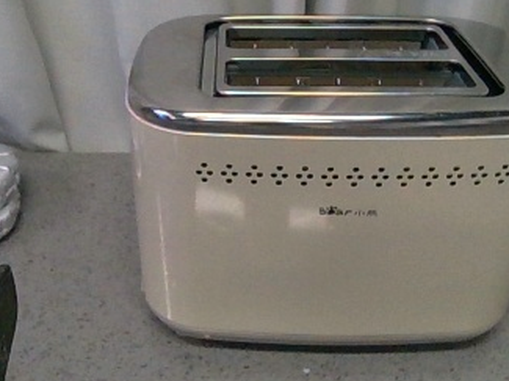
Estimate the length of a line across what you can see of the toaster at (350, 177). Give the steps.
Actual span ≈ 21.5 cm
Edges: (350, 18), (350, 344)
Apparent span = 344 - 18 = 326 px
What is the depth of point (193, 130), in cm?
32.4
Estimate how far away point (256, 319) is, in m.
0.389
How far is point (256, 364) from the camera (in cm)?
40.1
